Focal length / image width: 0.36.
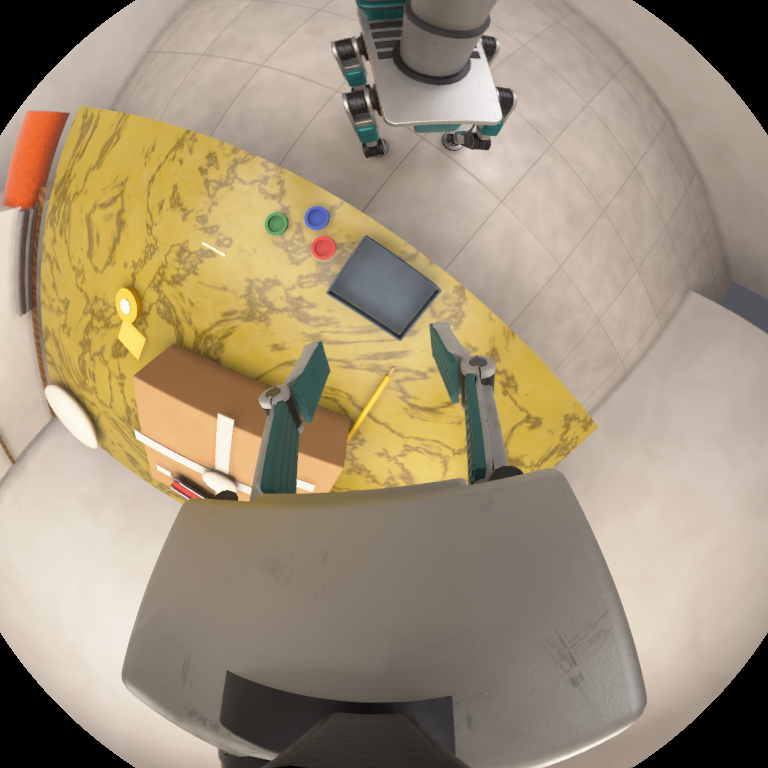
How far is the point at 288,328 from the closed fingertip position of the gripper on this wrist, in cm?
40.8

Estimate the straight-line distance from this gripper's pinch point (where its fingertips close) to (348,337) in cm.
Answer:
37.7

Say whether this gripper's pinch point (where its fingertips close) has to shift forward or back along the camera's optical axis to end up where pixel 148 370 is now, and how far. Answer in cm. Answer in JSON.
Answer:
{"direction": "forward", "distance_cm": 25.4}

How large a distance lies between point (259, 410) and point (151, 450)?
1.152 ft

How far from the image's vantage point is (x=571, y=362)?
4.599 feet

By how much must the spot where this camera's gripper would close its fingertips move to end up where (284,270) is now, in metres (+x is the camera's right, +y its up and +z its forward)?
(-0.181, 0.195, 0.288)

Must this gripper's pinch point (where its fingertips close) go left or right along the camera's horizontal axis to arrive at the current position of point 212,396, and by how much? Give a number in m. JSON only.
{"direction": "left", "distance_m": 0.337}

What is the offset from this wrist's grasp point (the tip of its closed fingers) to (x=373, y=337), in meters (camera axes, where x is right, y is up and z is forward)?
(-0.016, 0.076, 0.364)

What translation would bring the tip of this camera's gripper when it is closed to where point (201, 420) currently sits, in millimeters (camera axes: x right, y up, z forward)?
(-345, -85, 274)

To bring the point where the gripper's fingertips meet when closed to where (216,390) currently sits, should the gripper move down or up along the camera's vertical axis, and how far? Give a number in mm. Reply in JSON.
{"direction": "down", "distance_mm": 29}

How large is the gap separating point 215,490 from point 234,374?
0.898 ft

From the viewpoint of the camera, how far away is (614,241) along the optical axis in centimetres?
99.5

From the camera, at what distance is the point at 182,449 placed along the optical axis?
493 mm

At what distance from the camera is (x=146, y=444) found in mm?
488

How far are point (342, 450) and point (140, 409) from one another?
0.467m

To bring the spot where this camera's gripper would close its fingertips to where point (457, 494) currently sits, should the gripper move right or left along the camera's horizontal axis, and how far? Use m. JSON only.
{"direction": "right", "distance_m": 0.019}

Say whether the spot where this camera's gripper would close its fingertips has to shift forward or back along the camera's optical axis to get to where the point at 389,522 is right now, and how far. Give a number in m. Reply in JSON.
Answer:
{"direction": "back", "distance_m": 0.125}

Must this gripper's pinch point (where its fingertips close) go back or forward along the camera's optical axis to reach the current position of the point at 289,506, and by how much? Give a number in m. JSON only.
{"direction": "back", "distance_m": 0.118}

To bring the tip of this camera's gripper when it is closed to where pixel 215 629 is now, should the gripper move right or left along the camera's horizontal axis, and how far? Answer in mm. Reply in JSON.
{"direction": "left", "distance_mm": 26}

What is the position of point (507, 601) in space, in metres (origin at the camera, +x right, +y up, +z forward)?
(0.019, -0.033, 0.030)
